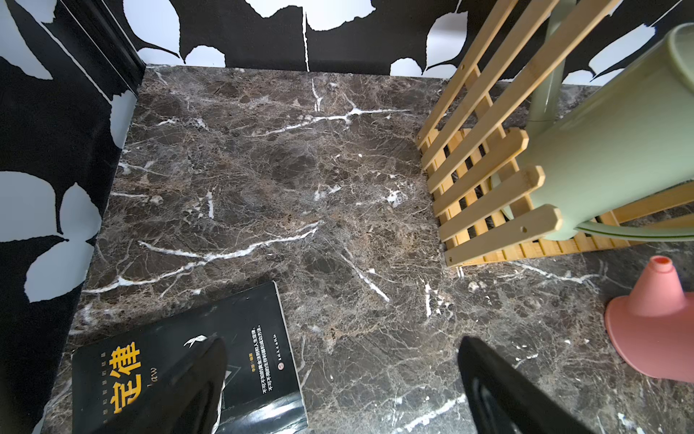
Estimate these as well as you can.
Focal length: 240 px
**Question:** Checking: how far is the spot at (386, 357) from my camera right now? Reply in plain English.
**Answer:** Relative to the camera, the spot at (386, 357) sits at a depth of 11.6in.

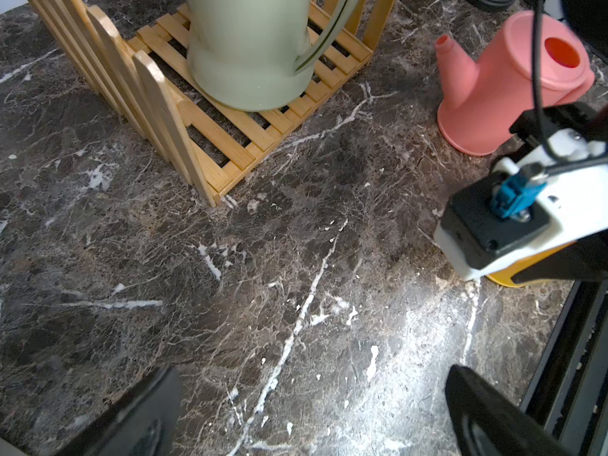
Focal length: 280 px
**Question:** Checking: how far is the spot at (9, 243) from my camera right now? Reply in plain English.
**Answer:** Relative to the camera, the spot at (9, 243) sits at a depth of 10.4in.

